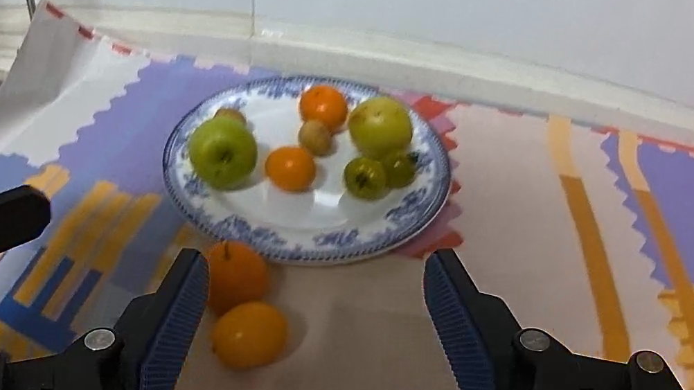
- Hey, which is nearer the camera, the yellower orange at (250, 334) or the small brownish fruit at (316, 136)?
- The yellower orange.
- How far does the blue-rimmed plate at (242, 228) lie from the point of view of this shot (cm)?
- Roughly 25.8 centimeters.
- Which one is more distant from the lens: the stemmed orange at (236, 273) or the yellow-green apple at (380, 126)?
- The yellow-green apple.
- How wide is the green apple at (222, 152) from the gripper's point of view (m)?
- Roughly 0.050 meters.
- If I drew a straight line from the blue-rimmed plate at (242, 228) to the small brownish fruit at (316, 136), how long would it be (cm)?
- Roughly 9.9 centimeters.
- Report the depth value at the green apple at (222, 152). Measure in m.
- Roughly 0.278 meters.
